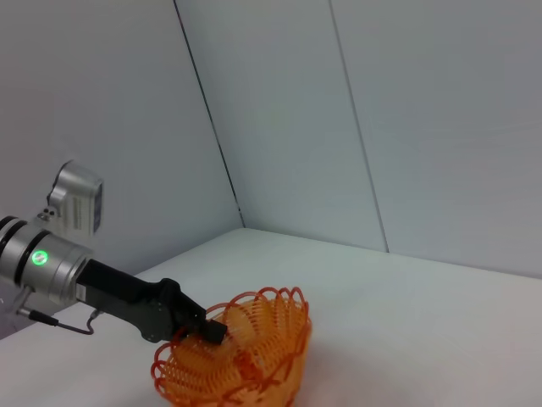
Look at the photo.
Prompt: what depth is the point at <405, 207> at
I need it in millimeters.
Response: I'd say 600 millimeters.

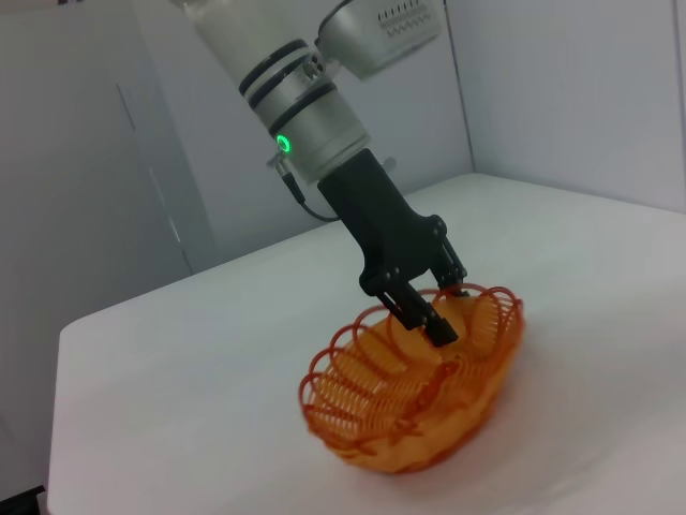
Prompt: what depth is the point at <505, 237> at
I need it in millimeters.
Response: I'd say 681 millimeters.

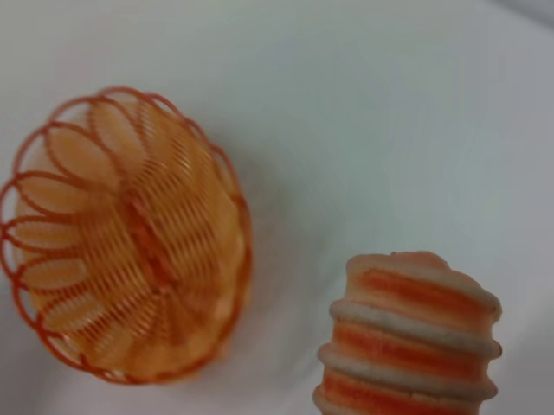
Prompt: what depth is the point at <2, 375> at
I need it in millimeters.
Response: I'd say 316 millimeters.

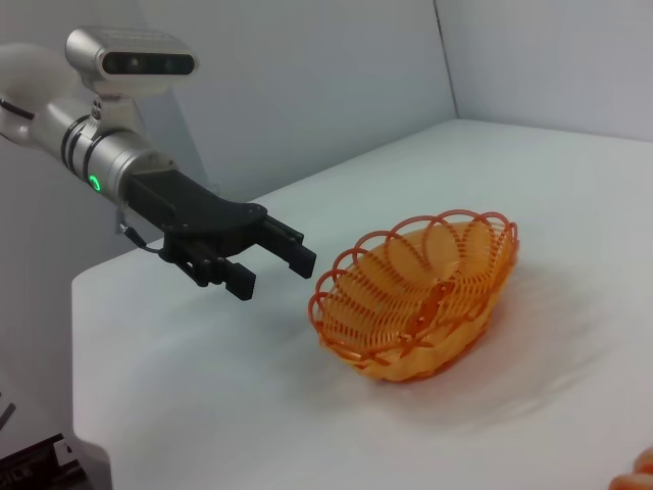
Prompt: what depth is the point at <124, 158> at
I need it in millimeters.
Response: I'd say 470 millimeters.

